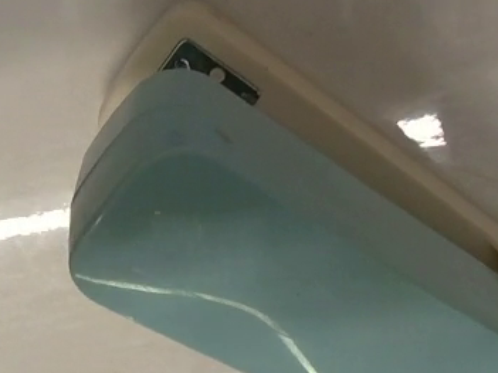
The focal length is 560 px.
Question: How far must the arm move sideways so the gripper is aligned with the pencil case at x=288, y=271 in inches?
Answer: 0.2 in right or so.

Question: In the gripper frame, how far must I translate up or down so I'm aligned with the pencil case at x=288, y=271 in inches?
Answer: Around 0.5 in up, I think.

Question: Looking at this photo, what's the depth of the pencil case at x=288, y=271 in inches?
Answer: 3.4 in from the camera.

